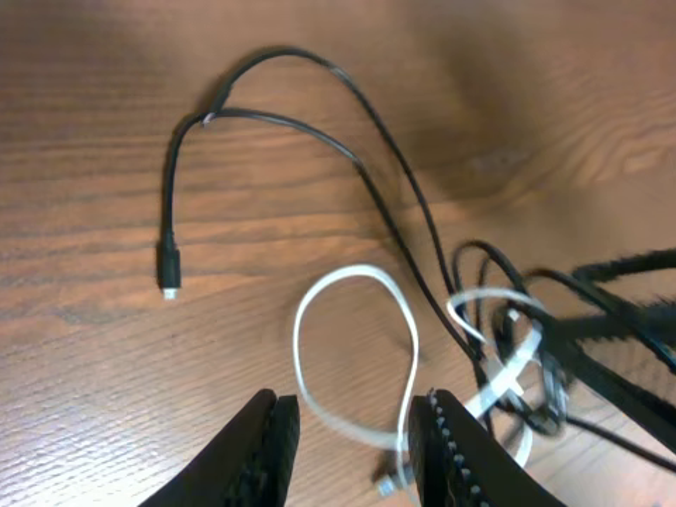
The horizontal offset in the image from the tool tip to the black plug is 99 millimeters left.
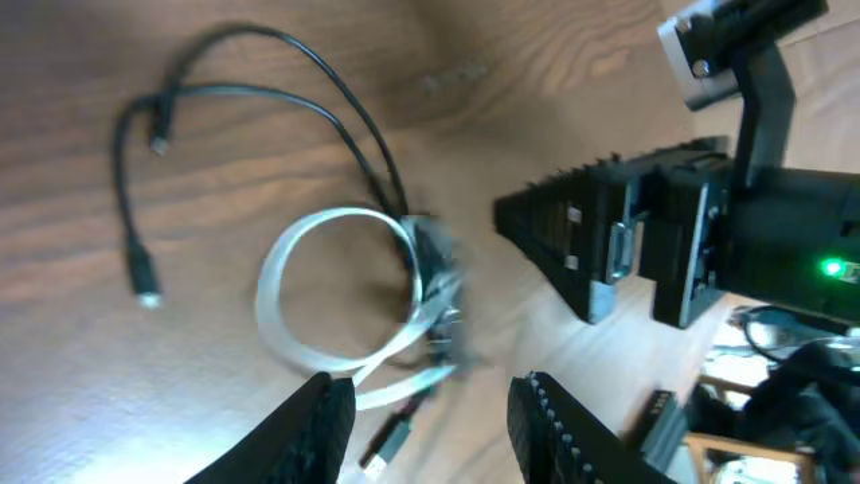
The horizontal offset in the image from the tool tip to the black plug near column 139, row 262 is 148 millimeters left.
